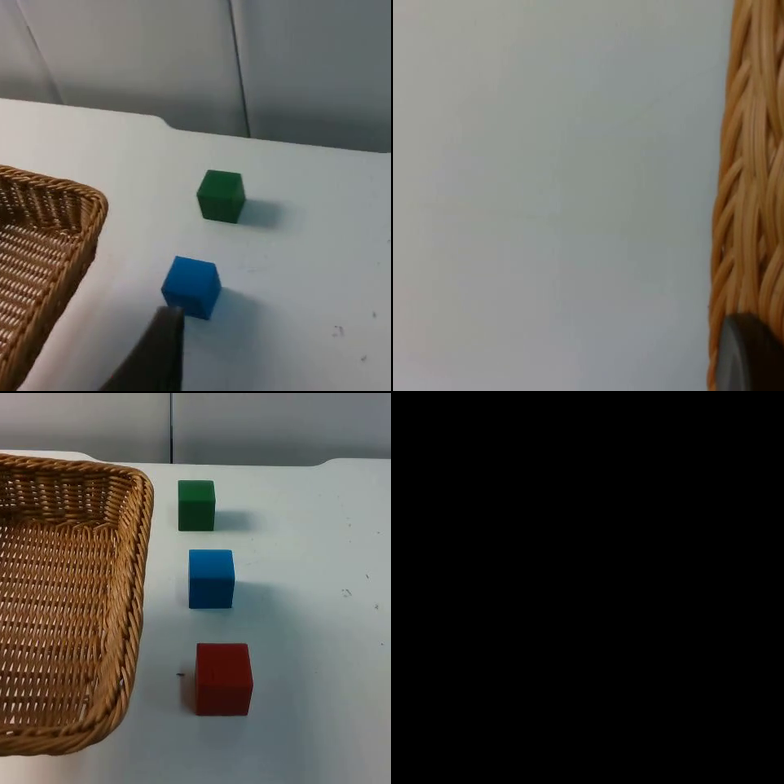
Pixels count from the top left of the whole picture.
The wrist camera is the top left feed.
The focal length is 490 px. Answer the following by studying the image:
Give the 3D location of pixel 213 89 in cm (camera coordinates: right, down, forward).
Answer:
(3.1, -17.9, 84.8)

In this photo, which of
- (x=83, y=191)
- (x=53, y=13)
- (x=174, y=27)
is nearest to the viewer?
(x=83, y=191)

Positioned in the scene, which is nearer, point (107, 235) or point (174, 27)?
point (107, 235)

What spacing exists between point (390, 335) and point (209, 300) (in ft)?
0.648

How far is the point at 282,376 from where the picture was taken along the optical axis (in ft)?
1.682

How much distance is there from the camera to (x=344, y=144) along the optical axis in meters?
0.823

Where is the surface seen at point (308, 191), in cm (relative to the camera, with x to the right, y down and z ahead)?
(15.9, -0.6, 69.4)

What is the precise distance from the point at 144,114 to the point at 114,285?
1.390 ft

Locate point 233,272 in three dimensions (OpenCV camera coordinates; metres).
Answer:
(0.047, 0.096, 0.617)

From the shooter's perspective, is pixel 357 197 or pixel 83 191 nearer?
pixel 83 191

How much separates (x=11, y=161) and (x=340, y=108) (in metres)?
0.555

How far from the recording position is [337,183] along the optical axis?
695 mm

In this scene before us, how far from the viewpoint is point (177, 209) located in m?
0.714

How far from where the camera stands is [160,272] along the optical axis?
0.638m

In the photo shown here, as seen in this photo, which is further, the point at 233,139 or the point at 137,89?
the point at 137,89

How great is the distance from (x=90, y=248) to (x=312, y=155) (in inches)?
15.01

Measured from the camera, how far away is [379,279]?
0.573m

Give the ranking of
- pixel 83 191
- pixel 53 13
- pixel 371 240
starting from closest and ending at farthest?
pixel 83 191, pixel 371 240, pixel 53 13

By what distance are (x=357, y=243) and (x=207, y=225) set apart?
0.646 ft

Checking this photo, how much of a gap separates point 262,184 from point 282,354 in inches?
10.50

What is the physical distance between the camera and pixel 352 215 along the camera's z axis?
0.648 meters

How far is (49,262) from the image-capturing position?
56.9 centimetres

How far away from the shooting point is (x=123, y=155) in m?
0.826
